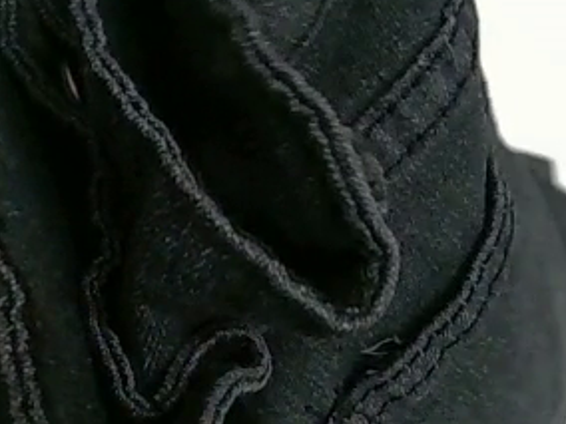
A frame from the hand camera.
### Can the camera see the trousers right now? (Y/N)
Y

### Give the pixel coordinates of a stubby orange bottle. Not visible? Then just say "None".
None

